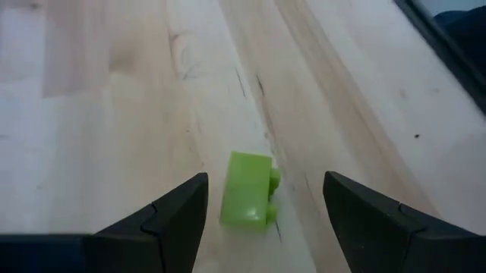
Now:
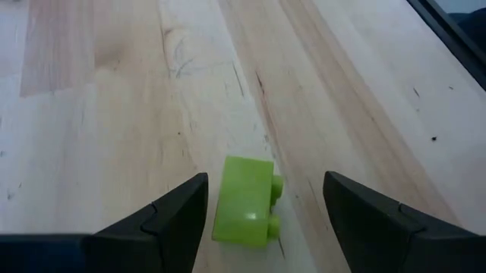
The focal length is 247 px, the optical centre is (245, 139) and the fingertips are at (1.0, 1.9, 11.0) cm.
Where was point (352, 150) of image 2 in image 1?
[343, 146]
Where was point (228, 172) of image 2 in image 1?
[233, 166]
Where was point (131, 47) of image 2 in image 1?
[142, 51]
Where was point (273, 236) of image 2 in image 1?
[271, 220]
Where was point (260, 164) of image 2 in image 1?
[261, 160]
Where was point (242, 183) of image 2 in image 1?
[245, 176]
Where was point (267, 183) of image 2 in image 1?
[266, 176]
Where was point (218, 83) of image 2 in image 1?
[222, 86]
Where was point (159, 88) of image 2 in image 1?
[168, 90]
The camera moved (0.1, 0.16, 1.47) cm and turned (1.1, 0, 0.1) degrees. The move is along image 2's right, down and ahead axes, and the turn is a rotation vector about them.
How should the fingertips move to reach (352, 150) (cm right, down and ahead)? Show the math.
Match in image 1: (343, 146)
Lens distortion: small
Corrected for the turn = (343, 146) rotated by (-1.1, 0, -0.1) degrees = (343, 151)
Shift in x = 343 - 352 = -9 px, too small to triangulate
Depth by eye ~ 13.4 cm
Right of the camera = (x - centre x) * depth / focal length = (352 - 245) * 13.4 / 247 = 5.8 cm
Down from the camera = (y - centre y) * depth / focal length = (150 - 139) * 13.4 / 247 = 0.6 cm
From the fingertips = (right, down, depth) - fingertips = (5.8, 0.6, 13.4) - (1.0, 1.9, 11.0) = (4.8, -1.3, 2.4) cm
If I closed now, would that point be between the fingertips? no
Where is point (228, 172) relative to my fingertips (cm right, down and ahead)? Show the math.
Match in image 1: (233, 166)
Lens distortion: small
Corrected for the turn = (233, 166) rotated by (-1.1, 0, -0.1) degrees = (233, 171)
Shift in x = 233 - 228 = 5 px, too small to triangulate
Depth by eye ~ 9.6 cm
Right of the camera = (x - centre x) * depth / focal length = (228 - 245) * 9.6 / 247 = -0.7 cm
Down from the camera = (y - centre y) * depth / focal length = (172 - 139) * 9.6 / 247 = 1.3 cm
From the fingertips = (right, down, depth) - fingertips = (-0.7, 1.3, 9.6) - (1.0, 1.9, 11.0) = (-1.7, -0.6, -1.4) cm
If I closed now, would that point be between the fingertips? maybe
